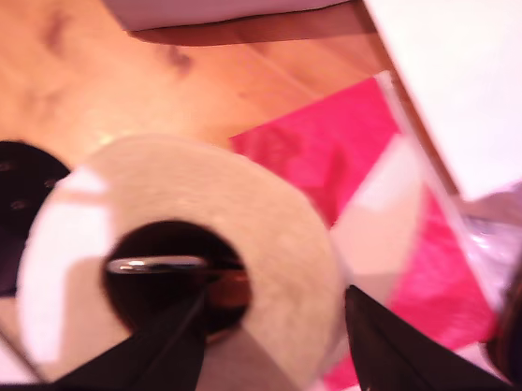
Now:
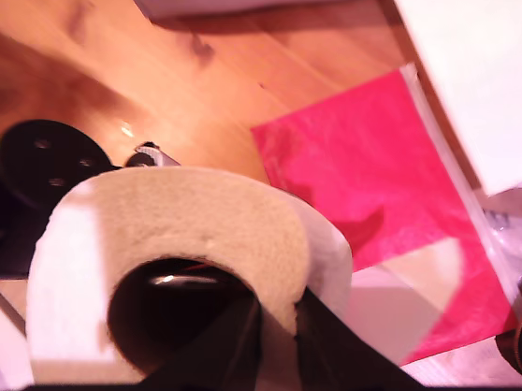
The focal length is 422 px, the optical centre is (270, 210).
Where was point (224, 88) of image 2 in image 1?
[202, 98]
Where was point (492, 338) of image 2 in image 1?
[476, 344]
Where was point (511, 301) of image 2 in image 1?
[492, 307]
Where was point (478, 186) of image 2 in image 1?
[456, 192]
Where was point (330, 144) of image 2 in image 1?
[309, 152]
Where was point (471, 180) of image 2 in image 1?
[448, 185]
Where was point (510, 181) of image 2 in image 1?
[489, 187]
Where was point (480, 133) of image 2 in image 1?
[456, 138]
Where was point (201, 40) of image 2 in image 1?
[179, 51]
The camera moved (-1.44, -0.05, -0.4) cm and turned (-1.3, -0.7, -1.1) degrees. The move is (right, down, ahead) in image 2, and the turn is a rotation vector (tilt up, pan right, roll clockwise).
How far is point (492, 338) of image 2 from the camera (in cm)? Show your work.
In image 1: (476, 344)
Lens distortion: small
Without the rotation = (476, 344) rotated by (1.3, 0.7, 1.1) degrees = (478, 338)
Shift in x = 478 − 492 = -14 px
Pixels from centre = 478 − 270 = 208 px
Depth = (focal length × move right − pixels from centre × move ahead) ÷ shift = (422 × (-1.44) − 208 × (-0.4)) ÷ (-14) = (-607.68 − (-83.2)) ÷ (-14) = -524.48 ÷ (-14) = 37.5 cm
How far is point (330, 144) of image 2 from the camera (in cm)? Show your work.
In image 1: (309, 152)
Lens distortion: small
Without the rotation = (309, 152) rotated by (1.3, 0.7, 1.1) degrees = (316, 143)
Shift in x = 316 − 330 = -14 px
Pixels from centre = 316 − 270 = 46 px
Depth = (focal length × move right − pixels from centre × move ahead) ÷ shift = (422 × (-1.44) − 46 × (-0.4)) ÷ (-14) = (-607.68 − (-18.4)) ÷ (-14) = -589.28 ÷ (-14) = 42.1 cm
